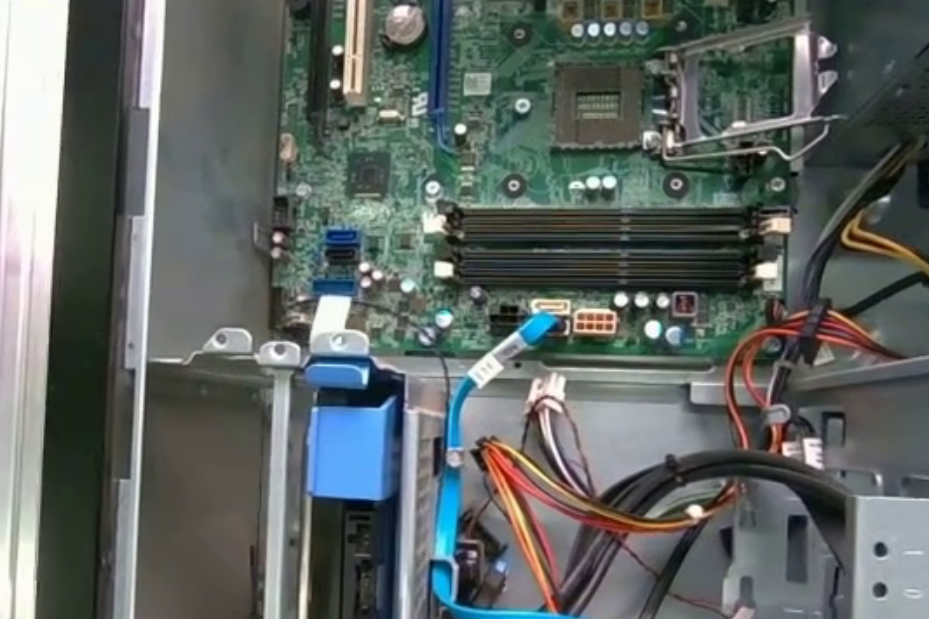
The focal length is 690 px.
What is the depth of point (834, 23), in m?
0.288
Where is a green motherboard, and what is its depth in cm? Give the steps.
Pixel: (471, 182)
Edge pixels: (279, 160), (788, 170)
Apparent size = sqrt((788 - 279)^2 + (170 - 160)^2) = 509 px
Physical size: about 24.3 cm
Distance from the camera = focal length * physical size / apparent size = 690 * 24.3 / 509 = 32.9 cm
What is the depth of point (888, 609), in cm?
16.9
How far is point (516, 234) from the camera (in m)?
0.327
